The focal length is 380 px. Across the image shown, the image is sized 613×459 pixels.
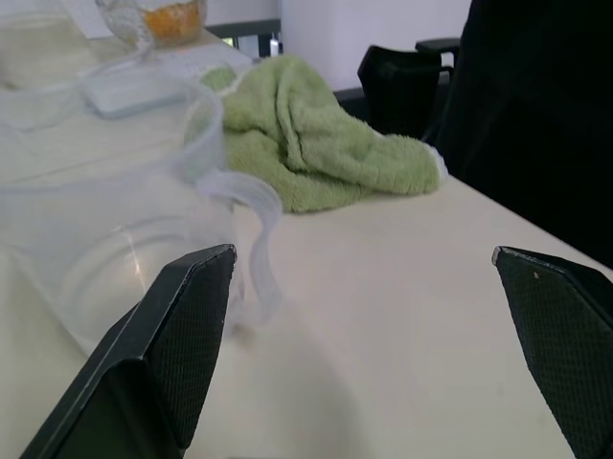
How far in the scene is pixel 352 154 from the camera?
25.9 cm

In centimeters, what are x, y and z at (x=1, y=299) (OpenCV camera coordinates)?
(-15.4, 3.6, 18.6)

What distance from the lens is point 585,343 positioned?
0.067 meters

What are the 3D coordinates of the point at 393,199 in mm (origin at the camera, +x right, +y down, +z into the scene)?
(68, -23, 282)

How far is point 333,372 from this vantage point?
0.167 meters

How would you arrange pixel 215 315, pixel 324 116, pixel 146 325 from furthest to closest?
pixel 324 116
pixel 215 315
pixel 146 325

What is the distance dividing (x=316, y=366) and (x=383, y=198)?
0.153 metres

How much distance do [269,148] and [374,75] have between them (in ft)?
2.161

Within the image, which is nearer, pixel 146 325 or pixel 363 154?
pixel 146 325

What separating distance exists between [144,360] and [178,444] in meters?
0.020

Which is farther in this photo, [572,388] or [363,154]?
[363,154]

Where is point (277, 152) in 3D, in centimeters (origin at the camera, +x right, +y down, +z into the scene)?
(-1.9, -5.7, 27.8)

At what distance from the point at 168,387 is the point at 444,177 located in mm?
268

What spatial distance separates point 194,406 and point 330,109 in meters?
0.222

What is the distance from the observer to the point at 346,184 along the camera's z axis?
0.276 metres

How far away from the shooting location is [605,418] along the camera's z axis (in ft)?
0.206

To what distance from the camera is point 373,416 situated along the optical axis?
152 mm

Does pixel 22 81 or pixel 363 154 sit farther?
pixel 22 81

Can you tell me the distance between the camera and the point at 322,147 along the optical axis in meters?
0.258

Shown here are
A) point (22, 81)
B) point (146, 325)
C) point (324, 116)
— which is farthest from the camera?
point (22, 81)

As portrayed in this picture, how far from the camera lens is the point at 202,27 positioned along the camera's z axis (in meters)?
0.613

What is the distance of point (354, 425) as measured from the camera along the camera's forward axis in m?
0.149

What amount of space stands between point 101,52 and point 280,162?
0.385 meters
